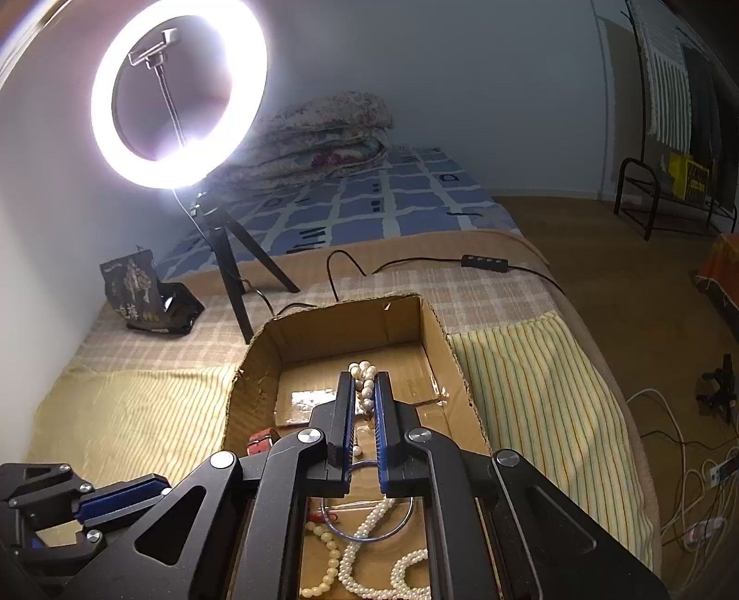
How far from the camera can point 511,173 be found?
1.345 meters

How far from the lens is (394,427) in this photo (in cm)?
8.3

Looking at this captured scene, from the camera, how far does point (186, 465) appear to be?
218mm

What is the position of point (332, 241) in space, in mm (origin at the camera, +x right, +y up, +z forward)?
(-62, 133, 564)

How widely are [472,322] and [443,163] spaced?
88.5cm

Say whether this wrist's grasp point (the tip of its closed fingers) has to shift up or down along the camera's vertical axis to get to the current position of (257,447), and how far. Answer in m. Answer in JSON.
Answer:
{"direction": "down", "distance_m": 0.060}

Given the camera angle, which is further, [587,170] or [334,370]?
[587,170]

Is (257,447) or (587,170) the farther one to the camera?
(587,170)

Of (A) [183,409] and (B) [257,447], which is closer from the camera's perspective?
(B) [257,447]

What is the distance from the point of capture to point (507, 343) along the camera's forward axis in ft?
0.871

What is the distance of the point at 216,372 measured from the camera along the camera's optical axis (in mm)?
302

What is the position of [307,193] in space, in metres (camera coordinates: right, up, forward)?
(-0.186, 0.378, 0.887)

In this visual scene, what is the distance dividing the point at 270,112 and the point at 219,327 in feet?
2.977

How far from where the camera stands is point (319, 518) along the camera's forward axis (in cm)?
16.7

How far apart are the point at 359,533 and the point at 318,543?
3.4 cm

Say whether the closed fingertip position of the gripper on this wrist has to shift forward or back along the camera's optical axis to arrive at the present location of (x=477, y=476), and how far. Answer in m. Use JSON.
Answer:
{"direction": "back", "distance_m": 0.064}

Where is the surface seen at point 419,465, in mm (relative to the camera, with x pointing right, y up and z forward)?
(16, -45, 71)

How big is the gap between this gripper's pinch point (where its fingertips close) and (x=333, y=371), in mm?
159

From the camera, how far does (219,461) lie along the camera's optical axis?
0.061 m

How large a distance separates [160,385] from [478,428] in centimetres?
38.5

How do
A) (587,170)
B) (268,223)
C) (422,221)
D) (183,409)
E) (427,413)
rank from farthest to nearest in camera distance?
1. (587,170)
2. (268,223)
3. (422,221)
4. (183,409)
5. (427,413)

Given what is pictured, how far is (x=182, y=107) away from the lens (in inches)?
8.26

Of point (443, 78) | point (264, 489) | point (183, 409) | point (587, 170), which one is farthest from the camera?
point (587, 170)

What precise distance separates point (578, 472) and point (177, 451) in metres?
0.385

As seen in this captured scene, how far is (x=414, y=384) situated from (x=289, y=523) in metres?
0.216

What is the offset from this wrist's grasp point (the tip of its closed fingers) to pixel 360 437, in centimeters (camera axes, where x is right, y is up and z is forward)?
(-0.3, -7.3, 9.2)

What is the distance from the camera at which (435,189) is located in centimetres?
72.8
